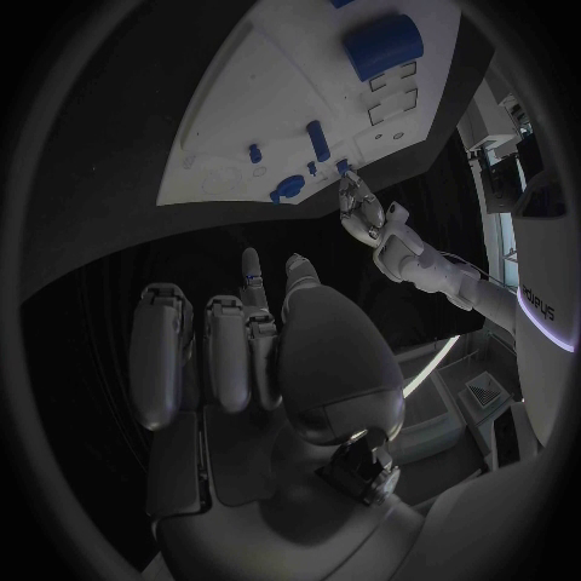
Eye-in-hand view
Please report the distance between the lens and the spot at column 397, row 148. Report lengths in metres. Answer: About 0.258 m
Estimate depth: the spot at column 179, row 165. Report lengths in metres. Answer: About 0.143 m
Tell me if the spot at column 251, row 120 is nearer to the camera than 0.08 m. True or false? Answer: False
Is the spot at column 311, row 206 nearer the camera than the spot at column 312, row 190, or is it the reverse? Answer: The spot at column 312, row 190
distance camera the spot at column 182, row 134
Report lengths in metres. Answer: About 0.109 m
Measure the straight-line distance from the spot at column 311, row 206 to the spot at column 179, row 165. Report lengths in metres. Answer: About 0.497 m
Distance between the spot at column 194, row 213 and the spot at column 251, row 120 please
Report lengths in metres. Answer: About 0.215 m
